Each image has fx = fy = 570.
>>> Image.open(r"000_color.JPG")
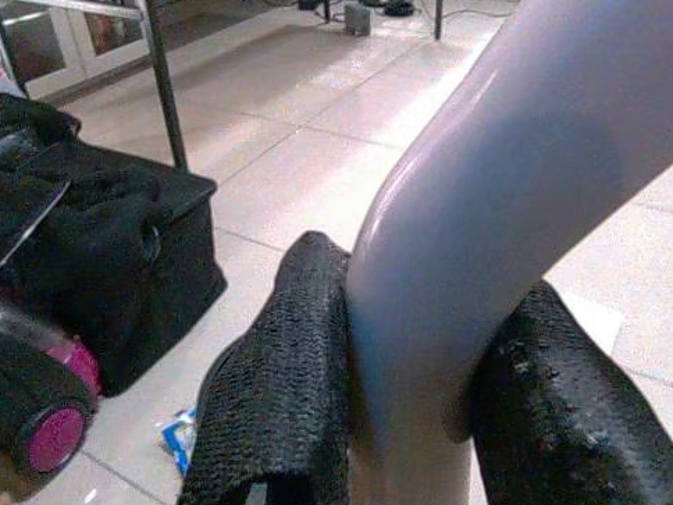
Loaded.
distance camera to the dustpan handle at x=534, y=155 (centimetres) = 5.9
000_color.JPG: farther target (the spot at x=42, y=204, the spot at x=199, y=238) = spot at x=199, y=238
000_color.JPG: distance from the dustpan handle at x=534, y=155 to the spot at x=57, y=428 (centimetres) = 86.2
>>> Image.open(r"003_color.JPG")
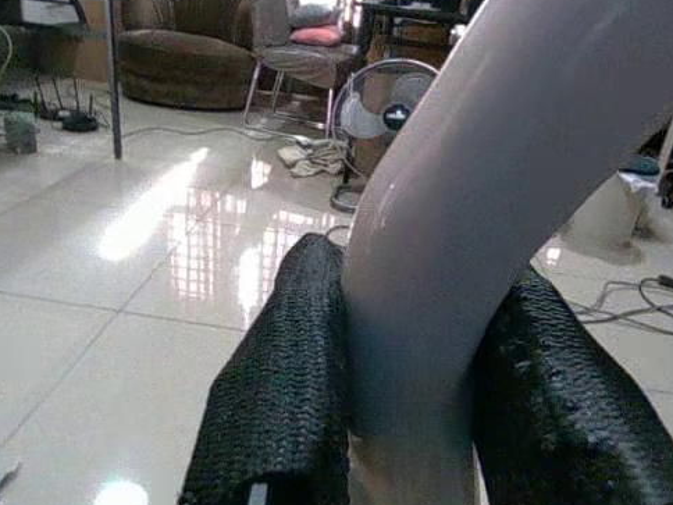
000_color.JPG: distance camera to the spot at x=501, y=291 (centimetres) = 6.6
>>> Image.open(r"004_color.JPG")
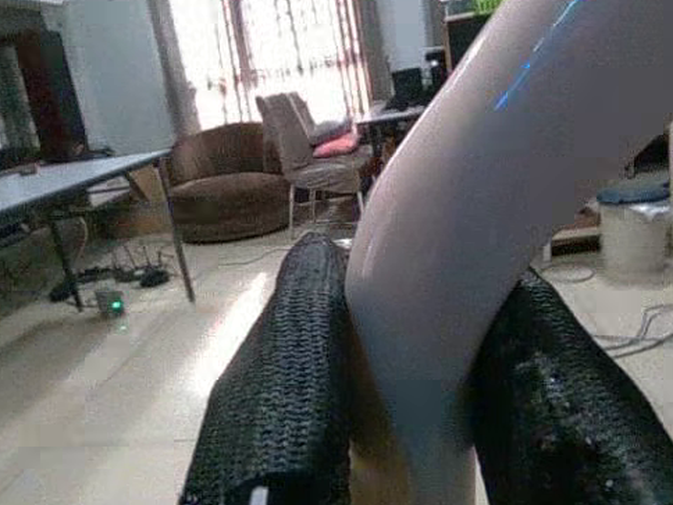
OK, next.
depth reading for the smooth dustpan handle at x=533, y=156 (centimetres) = 6.5
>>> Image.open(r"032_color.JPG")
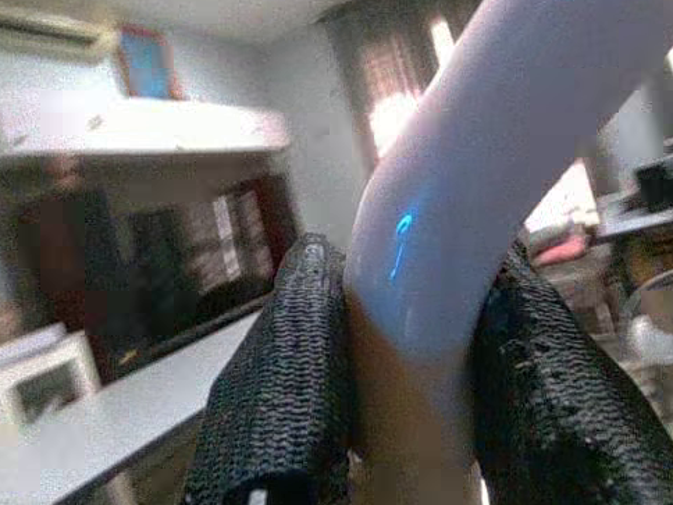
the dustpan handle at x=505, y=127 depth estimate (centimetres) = 6.8
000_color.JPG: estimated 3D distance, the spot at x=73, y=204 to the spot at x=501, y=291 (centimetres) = 84.0
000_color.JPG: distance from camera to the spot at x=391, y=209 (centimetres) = 7.1
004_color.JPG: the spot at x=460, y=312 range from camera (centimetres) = 7.0
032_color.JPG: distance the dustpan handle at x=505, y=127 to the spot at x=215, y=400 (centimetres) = 4.7
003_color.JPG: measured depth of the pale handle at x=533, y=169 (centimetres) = 6.1
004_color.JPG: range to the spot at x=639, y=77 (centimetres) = 6.2
